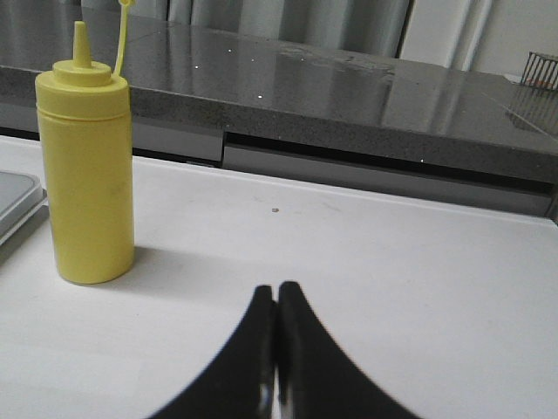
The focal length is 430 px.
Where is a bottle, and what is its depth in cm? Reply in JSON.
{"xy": [82, 99], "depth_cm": 28.6}
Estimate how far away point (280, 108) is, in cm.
55.4
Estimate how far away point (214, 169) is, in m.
0.587
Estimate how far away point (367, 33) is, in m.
1.103
